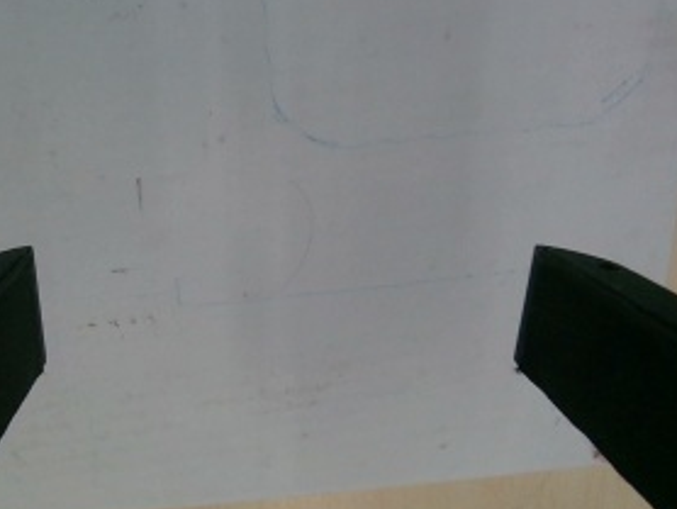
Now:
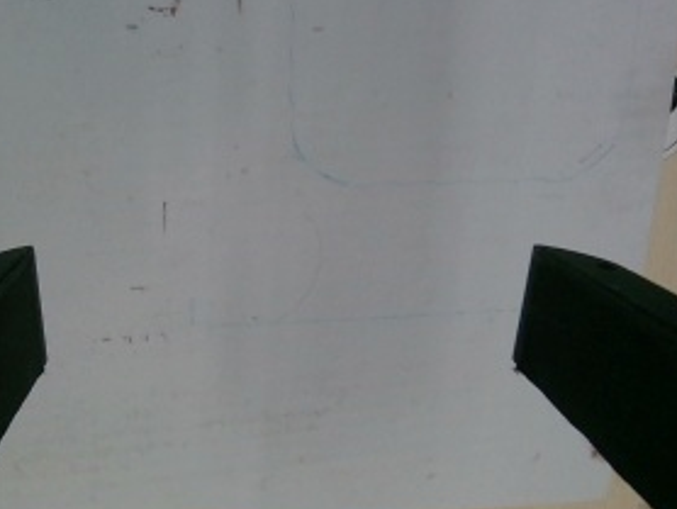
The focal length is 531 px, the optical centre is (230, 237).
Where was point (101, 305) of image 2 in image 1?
[82, 291]
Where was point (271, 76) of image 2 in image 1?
[244, 31]
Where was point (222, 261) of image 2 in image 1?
[206, 237]
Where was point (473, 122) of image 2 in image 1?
[476, 66]
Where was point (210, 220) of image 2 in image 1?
[189, 194]
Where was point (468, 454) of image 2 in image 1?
[483, 422]
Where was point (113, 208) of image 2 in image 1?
[84, 188]
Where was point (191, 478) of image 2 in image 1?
[192, 458]
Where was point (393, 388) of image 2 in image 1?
[398, 359]
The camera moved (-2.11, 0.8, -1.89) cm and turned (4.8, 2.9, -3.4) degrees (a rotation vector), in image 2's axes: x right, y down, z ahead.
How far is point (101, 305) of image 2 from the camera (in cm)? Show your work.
In image 1: (82, 291)
Lens distortion: small
Without the rotation = (82, 291) rotated by (-4.8, -2.9, 3.4) degrees = (46, 328)
Parallax in x = 46 − 101 = -55 px
Pixels from centre = 46 − 230 = -184 px
Depth = (focal length × move right − pixels from centre × move ahead) / parallax = (531 × (-2.11) − (-184) × (-1.89)) / (-55) = (-1120.41 − 347.76) / (-55) = -1468.17 / (-55) = 26.7 cm
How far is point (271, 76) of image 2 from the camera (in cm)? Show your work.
In image 1: (244, 31)
Lens distortion: small
Without the rotation = (244, 31) rotated by (-4.8, -2.9, 3.4) degrees = (228, 81)
Parallax in x = 228 − 271 = -43 px
Pixels from centre = 228 − 230 = -2 px
Depth = (focal length × move right − pixels from centre × move ahead) / parallax = (531 × (-2.11) − (-2) × (-1.89)) / (-43) = (-1120.41 − 3.78) / (-43) = -1124.19 / (-43) = 26.1 cm
